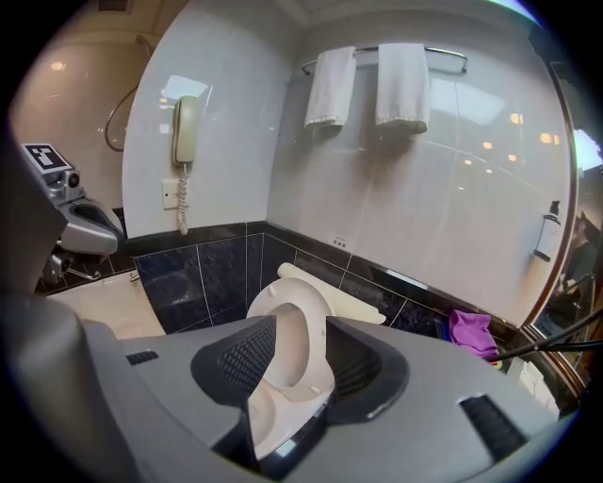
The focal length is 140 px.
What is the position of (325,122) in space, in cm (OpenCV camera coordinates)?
(6.7, -36.9, 34.6)

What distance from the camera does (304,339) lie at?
390mm

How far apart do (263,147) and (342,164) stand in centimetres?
36.6

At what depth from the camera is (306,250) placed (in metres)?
0.596

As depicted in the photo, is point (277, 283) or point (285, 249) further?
point (285, 249)

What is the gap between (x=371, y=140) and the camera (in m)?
0.363

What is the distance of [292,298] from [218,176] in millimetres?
502

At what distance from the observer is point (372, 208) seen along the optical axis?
0.414 m

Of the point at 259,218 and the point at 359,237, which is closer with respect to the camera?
the point at 359,237

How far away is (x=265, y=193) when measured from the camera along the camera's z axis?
25.92 inches

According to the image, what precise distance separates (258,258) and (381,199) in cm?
65.3

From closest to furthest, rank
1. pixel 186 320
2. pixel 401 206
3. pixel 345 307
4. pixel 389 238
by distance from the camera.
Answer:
pixel 401 206 → pixel 389 238 → pixel 345 307 → pixel 186 320

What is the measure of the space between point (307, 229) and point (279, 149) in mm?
400

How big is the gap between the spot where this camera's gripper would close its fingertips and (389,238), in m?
0.408

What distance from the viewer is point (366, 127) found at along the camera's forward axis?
1.185 ft

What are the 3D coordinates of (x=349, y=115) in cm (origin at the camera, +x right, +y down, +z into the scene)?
(15.9, -44.7, 37.8)

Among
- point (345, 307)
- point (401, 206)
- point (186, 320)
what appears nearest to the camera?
point (401, 206)

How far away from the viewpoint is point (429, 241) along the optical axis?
331mm

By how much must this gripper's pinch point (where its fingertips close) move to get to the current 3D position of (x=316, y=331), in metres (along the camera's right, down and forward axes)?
(0.040, 0.166, 0.224)

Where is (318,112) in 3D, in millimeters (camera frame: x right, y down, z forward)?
(49, -407, 343)

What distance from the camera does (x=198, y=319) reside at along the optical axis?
0.563 metres

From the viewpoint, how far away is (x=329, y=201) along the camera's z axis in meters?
0.496

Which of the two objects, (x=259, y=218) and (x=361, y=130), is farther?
(x=259, y=218)

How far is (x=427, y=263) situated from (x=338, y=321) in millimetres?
420

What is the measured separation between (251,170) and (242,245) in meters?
0.349

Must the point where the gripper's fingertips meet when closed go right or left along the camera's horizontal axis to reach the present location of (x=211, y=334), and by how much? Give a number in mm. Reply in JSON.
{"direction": "left", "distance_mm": 42}

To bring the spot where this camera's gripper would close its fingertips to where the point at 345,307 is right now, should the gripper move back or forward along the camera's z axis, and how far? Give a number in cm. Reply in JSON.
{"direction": "forward", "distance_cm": 33.9}
